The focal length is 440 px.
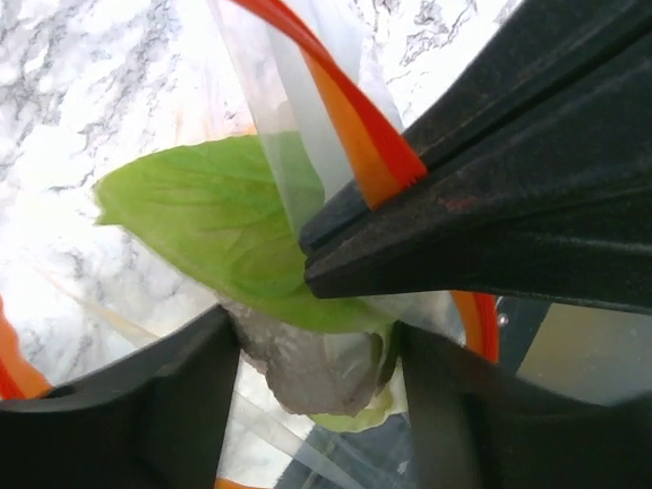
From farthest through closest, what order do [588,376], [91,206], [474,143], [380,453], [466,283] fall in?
[588,376] → [380,453] → [91,206] → [466,283] → [474,143]

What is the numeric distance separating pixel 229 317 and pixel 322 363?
1.25 inches

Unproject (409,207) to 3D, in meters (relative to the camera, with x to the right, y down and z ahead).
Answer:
(0.012, -0.005, 0.066)

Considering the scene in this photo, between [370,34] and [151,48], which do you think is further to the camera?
[370,34]

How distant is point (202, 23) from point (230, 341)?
10.53 inches

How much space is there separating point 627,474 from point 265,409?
0.317 metres

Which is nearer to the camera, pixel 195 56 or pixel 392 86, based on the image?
pixel 195 56

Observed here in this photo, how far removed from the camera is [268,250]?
4.34 inches

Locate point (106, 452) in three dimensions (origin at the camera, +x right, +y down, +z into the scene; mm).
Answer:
(-31, 29, 61)

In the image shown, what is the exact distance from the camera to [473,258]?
73mm

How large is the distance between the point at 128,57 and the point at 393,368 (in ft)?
0.908

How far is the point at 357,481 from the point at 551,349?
0.234 metres

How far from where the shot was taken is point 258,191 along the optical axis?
0.112 meters

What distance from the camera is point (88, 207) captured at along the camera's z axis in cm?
28.7

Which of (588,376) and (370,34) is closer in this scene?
(370,34)

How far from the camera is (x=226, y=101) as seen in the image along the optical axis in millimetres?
321

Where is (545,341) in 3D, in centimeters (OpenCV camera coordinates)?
(21.8, 9.6, 43.0)

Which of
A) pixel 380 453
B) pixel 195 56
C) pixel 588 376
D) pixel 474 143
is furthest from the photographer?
pixel 588 376

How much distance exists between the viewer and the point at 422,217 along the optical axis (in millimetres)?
64

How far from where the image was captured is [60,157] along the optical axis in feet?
0.924

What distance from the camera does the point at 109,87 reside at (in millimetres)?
293

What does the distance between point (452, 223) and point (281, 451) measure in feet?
1.044

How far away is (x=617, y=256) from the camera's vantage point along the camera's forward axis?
6.8cm
